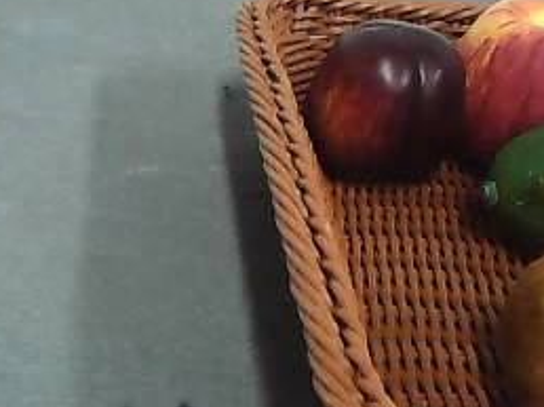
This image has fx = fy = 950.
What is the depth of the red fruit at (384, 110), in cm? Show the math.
Real size ≈ 6.2 cm
Endpoints: (384, 22), (384, 176)
Size in pixels = 176 - 22 = 154 px
Distance = focal length * real size / size in pixels = 950 * 6.2 / 154 = 38.2 cm
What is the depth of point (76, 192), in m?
0.389
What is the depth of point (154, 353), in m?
0.311
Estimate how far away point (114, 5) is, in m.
0.565
